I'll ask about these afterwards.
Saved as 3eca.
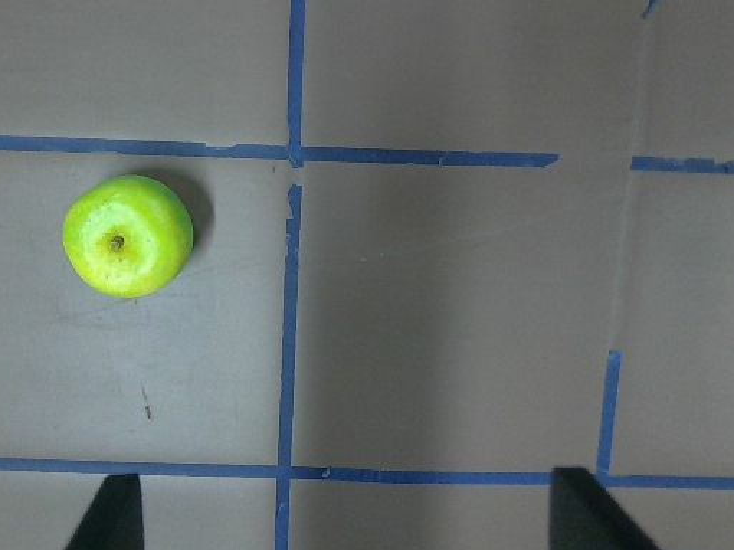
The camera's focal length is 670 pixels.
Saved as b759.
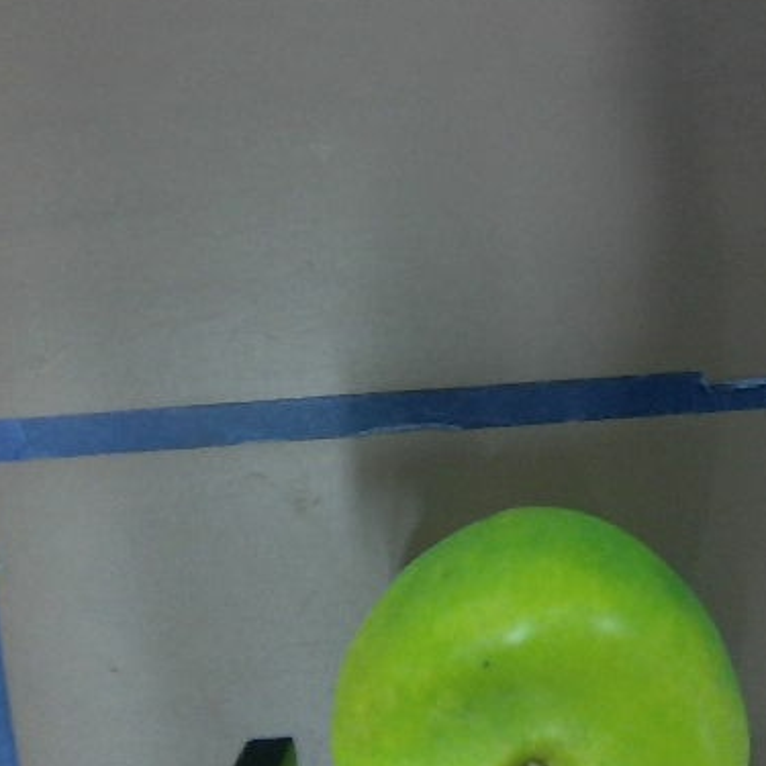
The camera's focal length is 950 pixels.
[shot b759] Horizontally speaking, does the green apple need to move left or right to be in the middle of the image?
Left.

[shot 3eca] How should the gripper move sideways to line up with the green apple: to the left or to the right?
Left.

